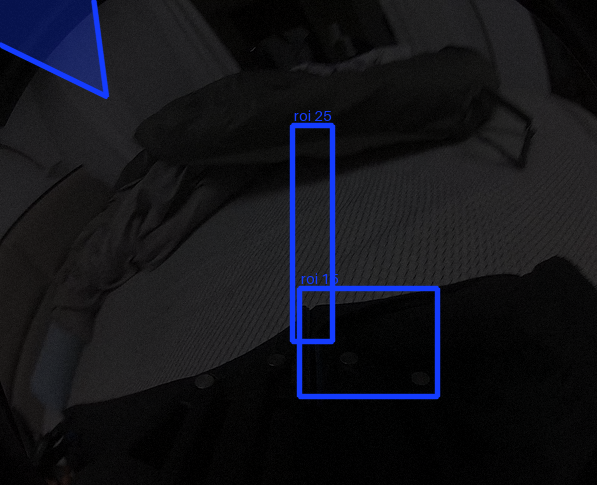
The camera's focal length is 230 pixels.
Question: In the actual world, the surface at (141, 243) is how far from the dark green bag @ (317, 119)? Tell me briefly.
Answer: Roughly 0.510m in a straight line.

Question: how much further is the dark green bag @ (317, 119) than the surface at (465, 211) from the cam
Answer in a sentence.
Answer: It's 0.088m farther away.

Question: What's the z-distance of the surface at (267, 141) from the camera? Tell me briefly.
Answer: About 0.316m from the camera.

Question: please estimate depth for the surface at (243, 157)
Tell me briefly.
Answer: 0.345m from the camera.

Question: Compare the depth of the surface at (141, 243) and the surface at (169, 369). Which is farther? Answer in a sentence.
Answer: It would be the surface at (141, 243).

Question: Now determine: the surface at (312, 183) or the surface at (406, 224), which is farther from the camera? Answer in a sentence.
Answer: That's the surface at (312, 183).

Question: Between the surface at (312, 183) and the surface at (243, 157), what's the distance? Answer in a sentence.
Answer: The distance is about 0.123m.

